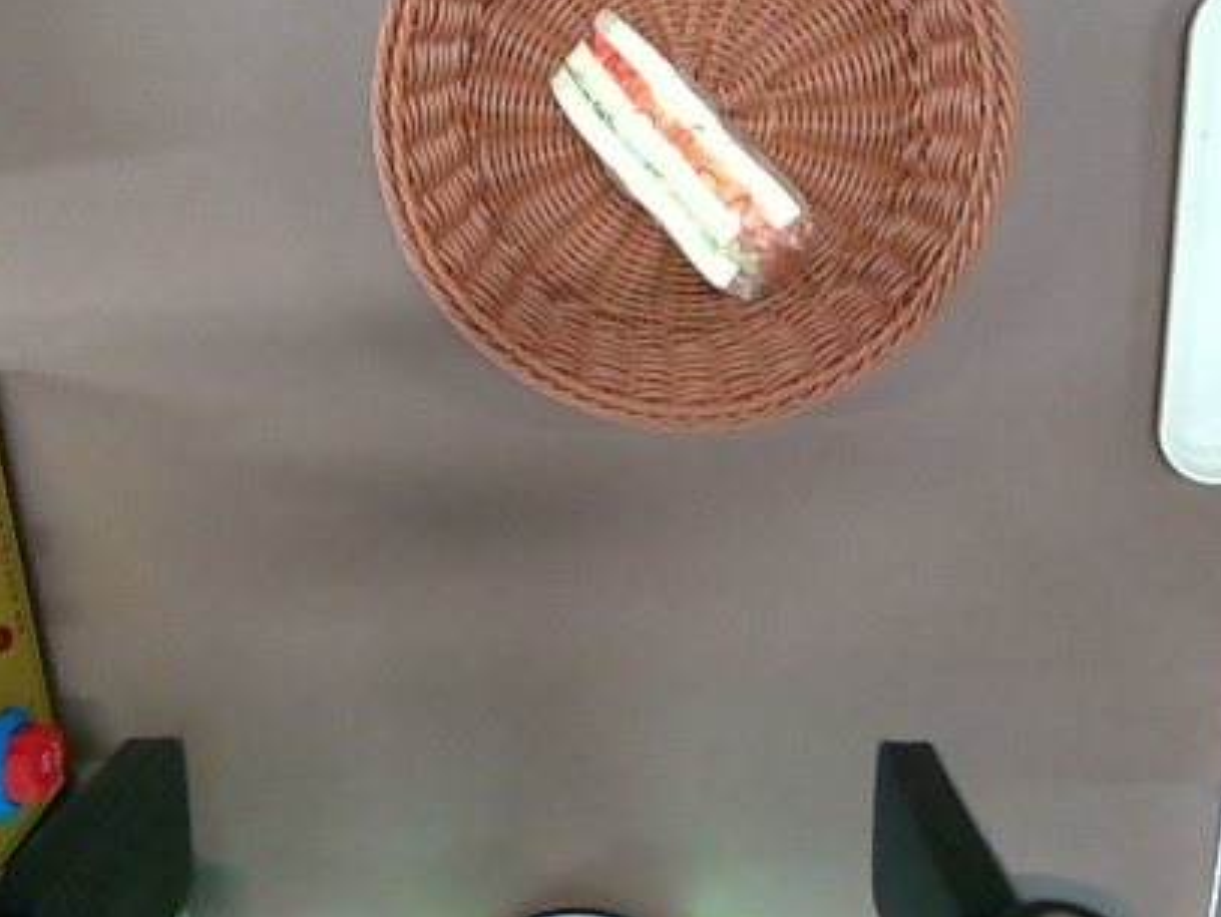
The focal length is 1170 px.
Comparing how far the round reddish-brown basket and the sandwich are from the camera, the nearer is the sandwich.
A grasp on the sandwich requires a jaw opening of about two inches.
